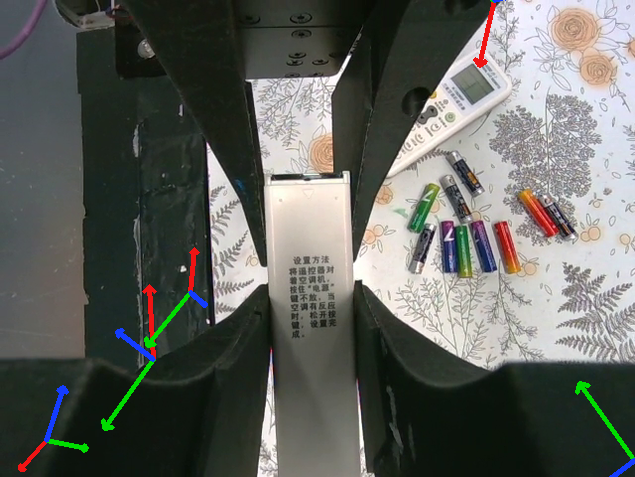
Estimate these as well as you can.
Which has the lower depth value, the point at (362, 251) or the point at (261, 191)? point at (261, 191)
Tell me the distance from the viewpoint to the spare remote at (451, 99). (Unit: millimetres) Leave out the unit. 317
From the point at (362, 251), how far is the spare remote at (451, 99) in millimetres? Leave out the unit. 144
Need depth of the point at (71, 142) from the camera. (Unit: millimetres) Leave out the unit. 374
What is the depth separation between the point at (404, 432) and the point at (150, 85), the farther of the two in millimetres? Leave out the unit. 306
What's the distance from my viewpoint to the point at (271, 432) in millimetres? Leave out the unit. 328
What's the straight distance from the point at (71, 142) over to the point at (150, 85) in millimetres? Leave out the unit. 95
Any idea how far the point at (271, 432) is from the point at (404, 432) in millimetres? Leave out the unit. 298
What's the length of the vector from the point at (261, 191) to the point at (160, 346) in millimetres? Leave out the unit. 267
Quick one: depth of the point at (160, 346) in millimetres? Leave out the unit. 345
